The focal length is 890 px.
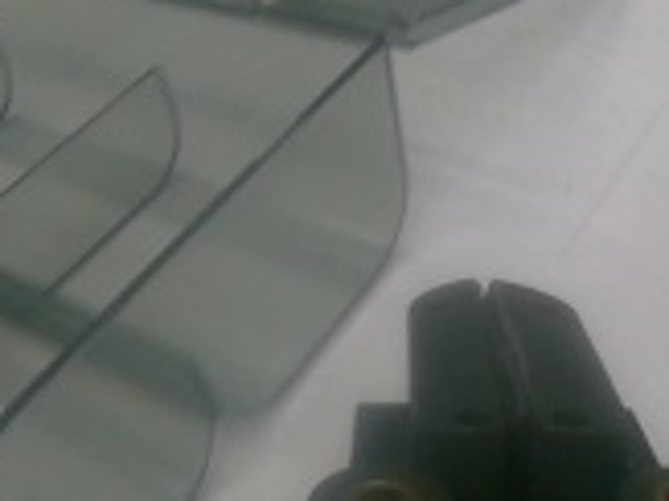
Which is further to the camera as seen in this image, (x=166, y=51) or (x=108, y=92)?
(x=108, y=92)

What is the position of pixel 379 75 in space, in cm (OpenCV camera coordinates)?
(0.8, -2.9, 15.5)

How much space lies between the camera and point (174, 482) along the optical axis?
141 millimetres

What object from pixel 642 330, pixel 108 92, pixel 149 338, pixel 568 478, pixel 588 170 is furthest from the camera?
pixel 108 92

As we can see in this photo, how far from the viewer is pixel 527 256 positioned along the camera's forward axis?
0.563 ft

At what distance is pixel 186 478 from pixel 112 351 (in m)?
0.035

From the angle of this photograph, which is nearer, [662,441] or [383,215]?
[662,441]

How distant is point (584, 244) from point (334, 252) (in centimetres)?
5.0

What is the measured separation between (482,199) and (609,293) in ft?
0.120

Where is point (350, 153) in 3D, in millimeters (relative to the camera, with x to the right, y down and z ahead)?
(3, -16, 154)

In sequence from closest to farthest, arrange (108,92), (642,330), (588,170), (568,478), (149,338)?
(568,478)
(149,338)
(642,330)
(588,170)
(108,92)

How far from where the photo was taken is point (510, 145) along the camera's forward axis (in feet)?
0.643

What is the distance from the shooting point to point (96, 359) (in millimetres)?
116

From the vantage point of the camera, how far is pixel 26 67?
23.0cm

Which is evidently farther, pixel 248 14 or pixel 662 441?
pixel 248 14

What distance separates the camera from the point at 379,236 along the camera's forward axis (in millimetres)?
173

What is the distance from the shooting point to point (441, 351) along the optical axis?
0.301 feet

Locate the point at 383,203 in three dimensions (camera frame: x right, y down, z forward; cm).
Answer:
(1.0, -0.9, 17.0)

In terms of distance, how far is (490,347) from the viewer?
0.093 metres

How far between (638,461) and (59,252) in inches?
5.88

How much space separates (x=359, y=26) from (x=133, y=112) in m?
0.060

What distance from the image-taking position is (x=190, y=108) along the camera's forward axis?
0.650ft
